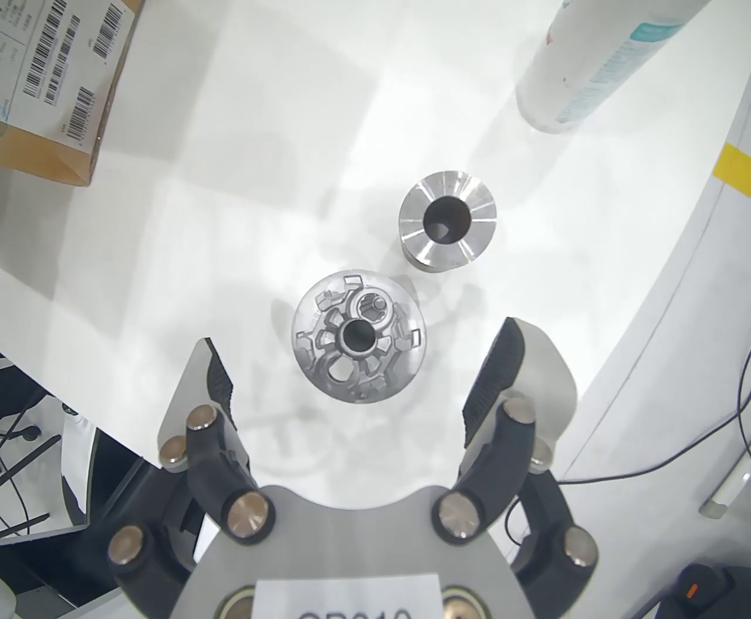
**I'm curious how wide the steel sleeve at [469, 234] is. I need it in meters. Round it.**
Close to 0.04 meters.

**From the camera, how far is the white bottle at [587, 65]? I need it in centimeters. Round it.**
About 9 centimeters from the camera.

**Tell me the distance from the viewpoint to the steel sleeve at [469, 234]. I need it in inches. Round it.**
Close to 4 inches.

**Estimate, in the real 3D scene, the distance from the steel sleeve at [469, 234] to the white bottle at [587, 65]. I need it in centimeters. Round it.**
It's about 7 centimeters.

